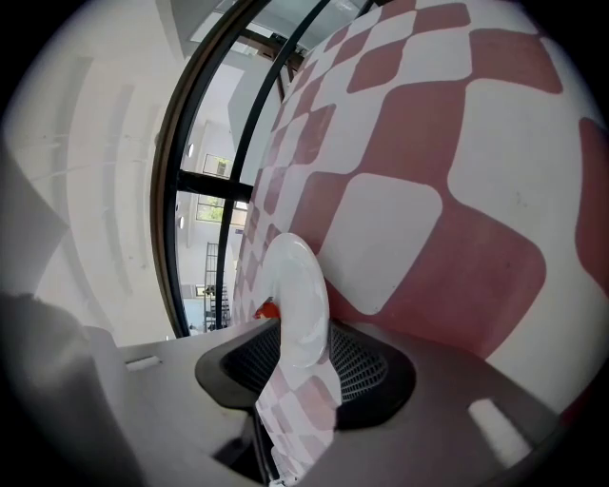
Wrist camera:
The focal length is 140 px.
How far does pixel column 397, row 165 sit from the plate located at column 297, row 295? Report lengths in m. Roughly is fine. 0.13 m
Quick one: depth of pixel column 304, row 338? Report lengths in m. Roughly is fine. 0.12 m
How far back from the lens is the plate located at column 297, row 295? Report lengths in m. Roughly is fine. 0.13 m
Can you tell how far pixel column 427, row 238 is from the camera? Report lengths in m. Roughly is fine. 0.06 m
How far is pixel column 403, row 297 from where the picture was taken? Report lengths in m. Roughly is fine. 0.07 m
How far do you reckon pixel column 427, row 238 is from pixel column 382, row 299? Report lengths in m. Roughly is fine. 0.05 m
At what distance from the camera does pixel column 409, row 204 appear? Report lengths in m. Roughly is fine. 0.07 m
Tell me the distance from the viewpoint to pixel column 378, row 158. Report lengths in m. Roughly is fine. 0.09 m
